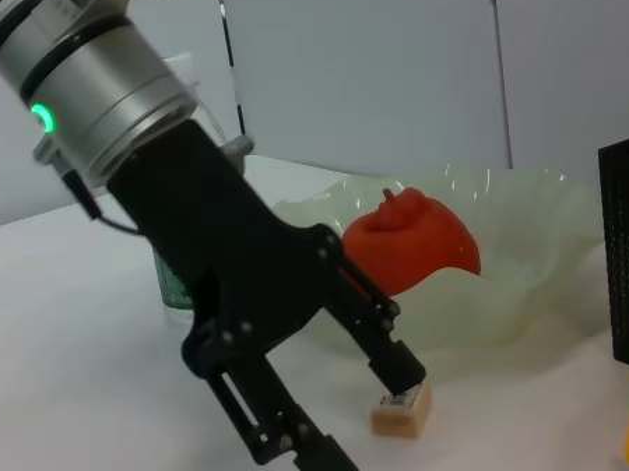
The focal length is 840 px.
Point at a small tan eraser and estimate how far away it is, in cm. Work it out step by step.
Position in the image: (403, 412)
Endpoints: (372, 410), (429, 410)
Size in the image = 429 - 372 = 57 px
Actual size: about 2.9 cm
Depth = focal length * actual size / size in the image = 840 * 2.9 / 57 = 42.7 cm
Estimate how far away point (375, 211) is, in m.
0.542
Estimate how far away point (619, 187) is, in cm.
40.1
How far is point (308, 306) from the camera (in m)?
0.322
